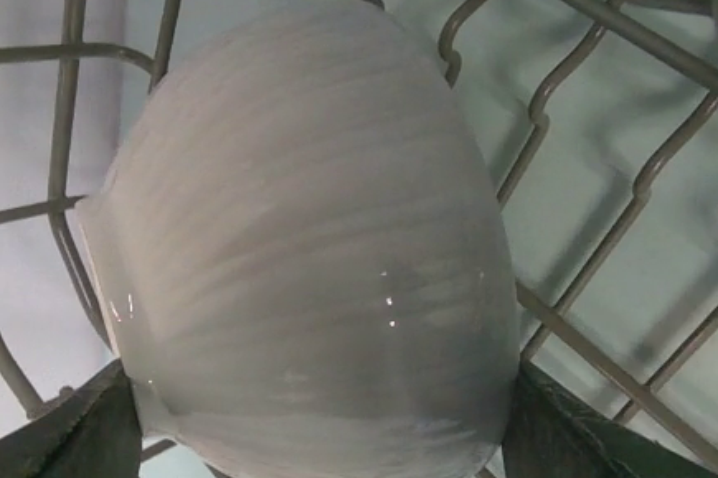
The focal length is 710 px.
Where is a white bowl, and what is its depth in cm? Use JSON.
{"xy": [297, 249], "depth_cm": 11.6}
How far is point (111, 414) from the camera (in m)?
0.107
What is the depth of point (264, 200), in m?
0.117
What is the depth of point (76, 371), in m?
0.397
